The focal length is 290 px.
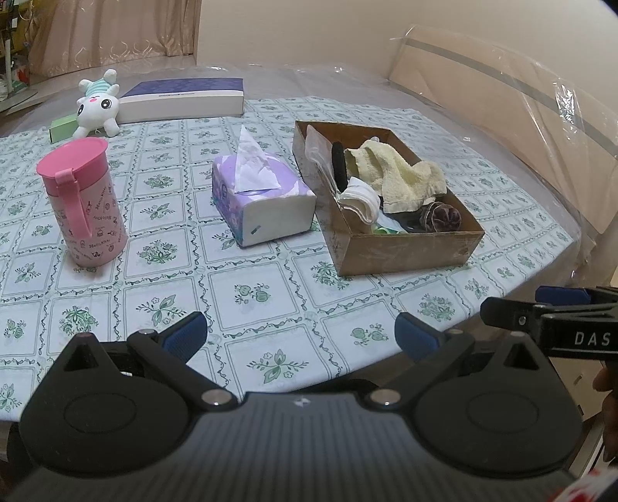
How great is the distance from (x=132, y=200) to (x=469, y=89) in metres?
1.535

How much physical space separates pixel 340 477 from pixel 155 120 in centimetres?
78.7

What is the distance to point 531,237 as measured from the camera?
524 mm

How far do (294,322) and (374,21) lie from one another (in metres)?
1.839

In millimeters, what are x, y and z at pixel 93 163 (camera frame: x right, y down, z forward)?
(-216, -84, 233)

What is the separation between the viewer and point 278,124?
670 mm

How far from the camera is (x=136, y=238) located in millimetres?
339

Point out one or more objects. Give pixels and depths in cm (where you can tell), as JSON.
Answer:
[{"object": "dark purple scrunchie", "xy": [444, 216], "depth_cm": 38.5}, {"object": "pink lidded cup", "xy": [83, 201], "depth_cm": 23.9}, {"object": "small green block", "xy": [62, 128]}, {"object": "long blue-and-white box", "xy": [182, 99], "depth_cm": 61.3}, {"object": "yellow towel", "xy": [402, 176], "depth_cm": 41.8}, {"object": "white plush bunny", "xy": [99, 104], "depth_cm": 50.0}]

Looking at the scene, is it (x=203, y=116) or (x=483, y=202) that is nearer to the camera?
(x=483, y=202)

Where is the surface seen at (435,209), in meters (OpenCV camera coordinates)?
(0.197, -0.052, 0.390)

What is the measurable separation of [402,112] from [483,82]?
57.7 centimetres

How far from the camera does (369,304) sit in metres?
0.317

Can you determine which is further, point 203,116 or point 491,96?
point 491,96

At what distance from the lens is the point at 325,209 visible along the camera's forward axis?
14.66 inches

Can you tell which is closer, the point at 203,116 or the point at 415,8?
the point at 203,116

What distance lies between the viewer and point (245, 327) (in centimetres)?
27.6

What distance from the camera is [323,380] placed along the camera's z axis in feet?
0.797

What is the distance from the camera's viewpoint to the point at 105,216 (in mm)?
277
